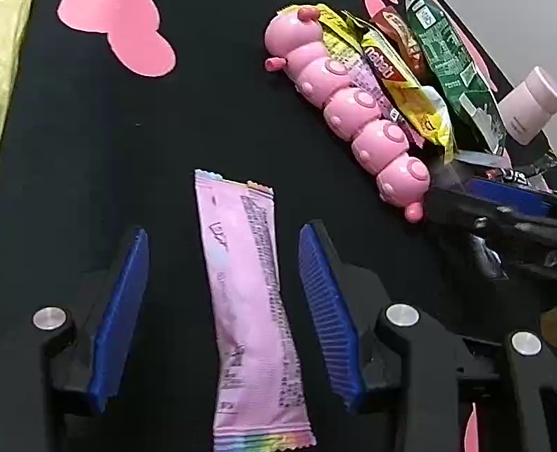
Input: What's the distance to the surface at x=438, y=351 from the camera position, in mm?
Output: ~76 mm
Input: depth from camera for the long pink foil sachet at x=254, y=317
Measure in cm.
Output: ~16 cm
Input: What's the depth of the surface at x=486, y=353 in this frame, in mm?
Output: ~81 mm
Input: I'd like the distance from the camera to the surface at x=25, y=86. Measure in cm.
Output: ~16 cm
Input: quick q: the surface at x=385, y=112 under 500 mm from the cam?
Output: Yes
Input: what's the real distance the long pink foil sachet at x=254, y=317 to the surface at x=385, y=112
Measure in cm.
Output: ~15 cm
